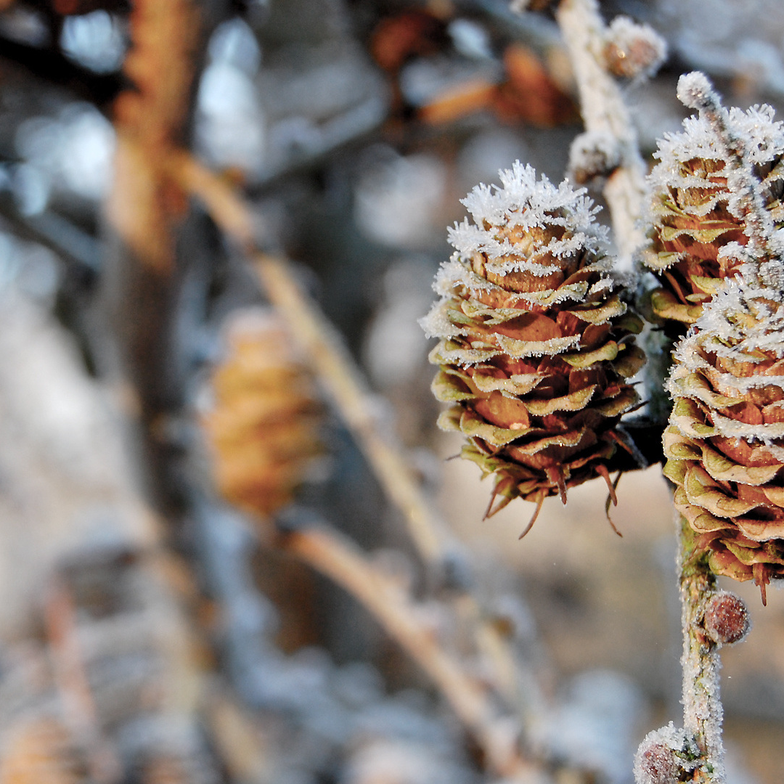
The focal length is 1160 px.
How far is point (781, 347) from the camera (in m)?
0.086
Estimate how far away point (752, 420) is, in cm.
8.8
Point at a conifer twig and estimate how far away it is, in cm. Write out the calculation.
Location: (370, 445)
Edges: (186, 157), (529, 726)
Span in pixels = sqrt((529 - 186)**2 + (726 - 157)**2) = 664 px
True span ~ 9.4 cm
Depth = focal length * true span / span in pixels = 1160 * 9.4 / 664 = 16.4 cm
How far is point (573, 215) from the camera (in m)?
0.096
